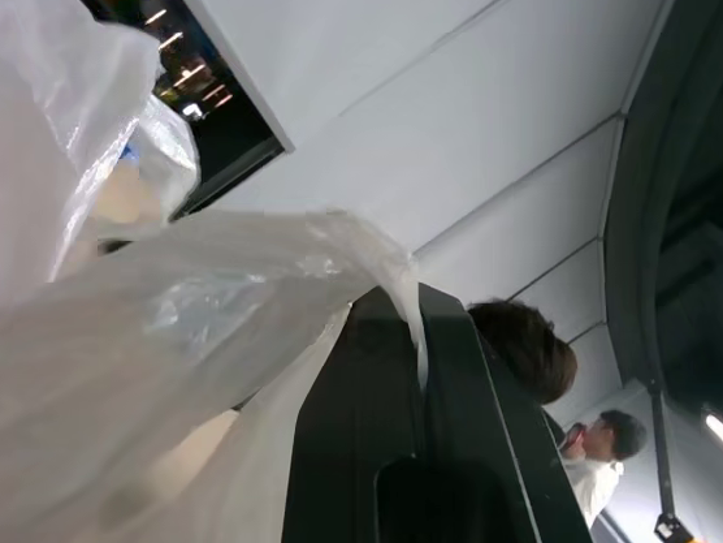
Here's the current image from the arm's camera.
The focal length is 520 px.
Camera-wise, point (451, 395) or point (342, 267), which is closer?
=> point (451, 395)
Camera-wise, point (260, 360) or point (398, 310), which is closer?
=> point (398, 310)
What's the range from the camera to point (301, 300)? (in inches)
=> 3.9 inches
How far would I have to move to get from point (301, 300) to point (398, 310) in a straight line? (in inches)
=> 1.2 inches
